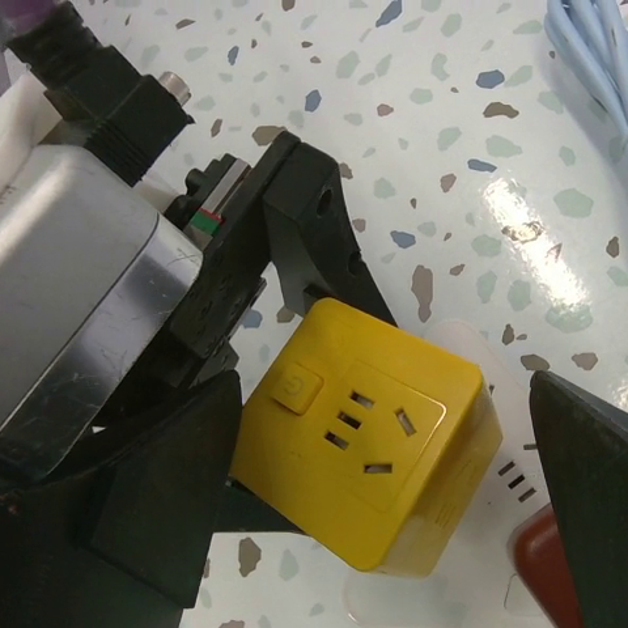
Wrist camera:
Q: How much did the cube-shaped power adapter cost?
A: The photo doesn't show its price, so I can't tell.
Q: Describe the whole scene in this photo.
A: A yellow cube-shaped power socket sits among black gripper parts on a pale, speckled terrazzo-style surface. A white power strip lies beside it, with part of a reddish-brown object at the lower right and light blue cable at the top right. A silver-grey device with a black plug or connector near it fills the left side.
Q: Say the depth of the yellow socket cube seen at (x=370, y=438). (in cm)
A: ~13.4 centimeters.
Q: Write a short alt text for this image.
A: Yellow cube socket near a robot gripper
